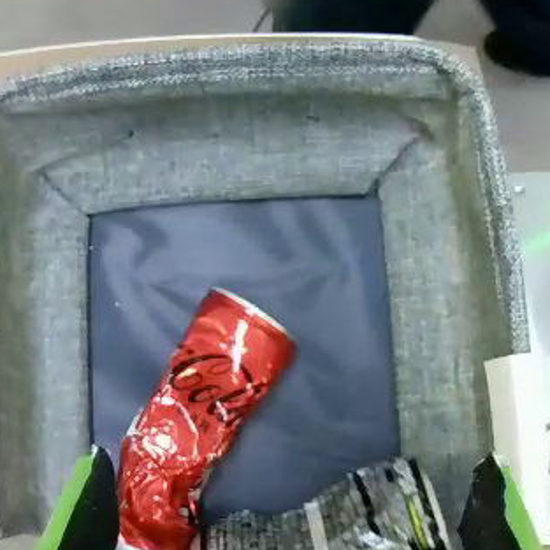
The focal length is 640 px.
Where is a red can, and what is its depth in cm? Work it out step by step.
Location: (194, 443)
Edges: (129, 548), (255, 308)
Apparent size = sqrt((255 - 129)^2 + (548 - 308)^2) = 271 px
Actual size ≈ 12.2 cm
Distance = focal length * actual size / apparent size = 640 * 12.2 / 271 = 28.8 cm
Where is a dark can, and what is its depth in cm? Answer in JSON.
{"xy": [325, 542], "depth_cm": 26.1}
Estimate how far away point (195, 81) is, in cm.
25.8
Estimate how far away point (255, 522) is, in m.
0.281
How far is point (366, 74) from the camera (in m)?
0.259
